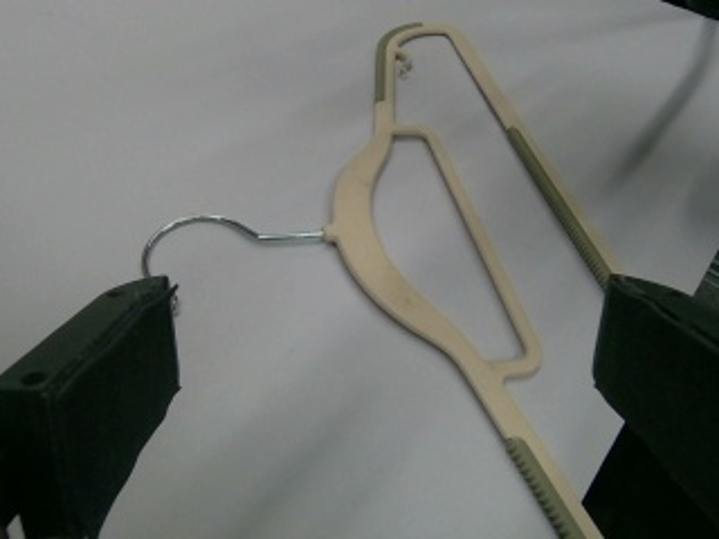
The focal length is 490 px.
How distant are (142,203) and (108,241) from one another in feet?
0.085

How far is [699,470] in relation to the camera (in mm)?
73

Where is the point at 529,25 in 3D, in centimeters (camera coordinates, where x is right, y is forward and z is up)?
(13.4, 39.2, 19.3)

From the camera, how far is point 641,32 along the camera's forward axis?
1.355 ft

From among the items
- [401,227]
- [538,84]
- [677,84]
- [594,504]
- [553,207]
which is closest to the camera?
[594,504]

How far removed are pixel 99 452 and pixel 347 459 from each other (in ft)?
0.351

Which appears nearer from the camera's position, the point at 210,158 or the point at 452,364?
the point at 452,364

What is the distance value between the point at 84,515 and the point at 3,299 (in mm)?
155

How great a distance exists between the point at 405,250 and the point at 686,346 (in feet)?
0.501

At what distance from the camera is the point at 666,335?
0.078 metres

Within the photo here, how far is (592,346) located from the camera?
0.204 meters

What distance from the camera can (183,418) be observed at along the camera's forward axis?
0.161 m

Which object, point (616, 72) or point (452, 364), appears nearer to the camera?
point (452, 364)

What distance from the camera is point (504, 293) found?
0.214 metres

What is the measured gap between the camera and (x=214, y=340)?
0.181 metres

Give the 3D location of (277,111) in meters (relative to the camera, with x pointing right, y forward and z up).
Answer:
(-0.047, 0.278, 0.091)

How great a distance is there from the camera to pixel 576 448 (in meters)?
0.175

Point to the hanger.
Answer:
[365, 225]
